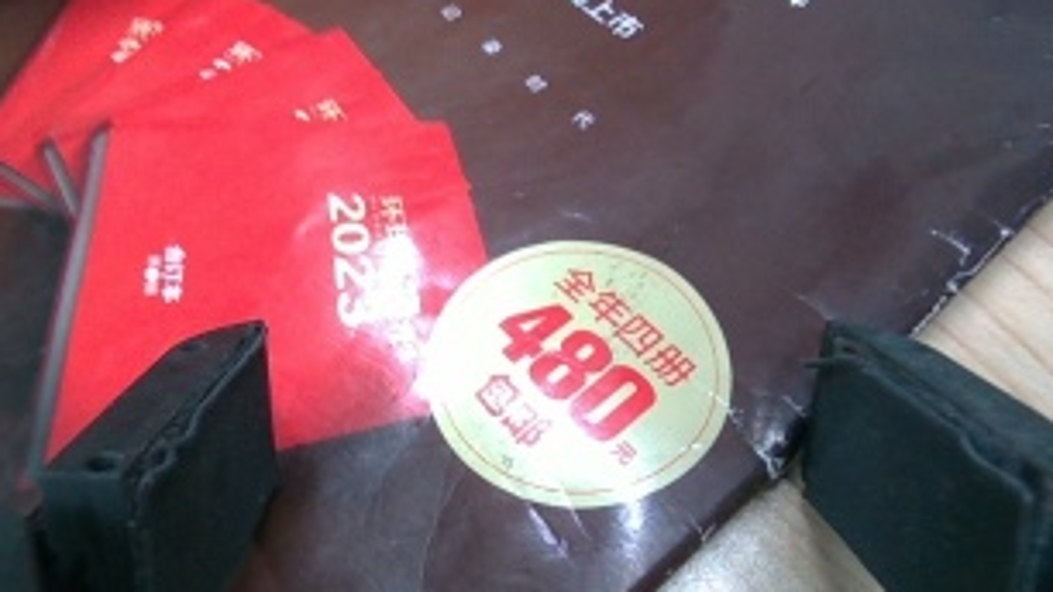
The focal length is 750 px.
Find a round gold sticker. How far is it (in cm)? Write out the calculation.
Position in the image: (576, 373)
Opposite edges: (424, 373), (731, 373)
Span in the image = 731 - 424 = 307 px
Physical span ~ 4.3 cm
Distance = focal length * physical span / span in the image = 750 * 4.3 / 307 = 10.5 cm
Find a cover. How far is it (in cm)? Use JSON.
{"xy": [769, 101], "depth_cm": 12.9}
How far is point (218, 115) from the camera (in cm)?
12.5
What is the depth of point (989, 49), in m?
0.13
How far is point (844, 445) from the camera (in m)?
0.08
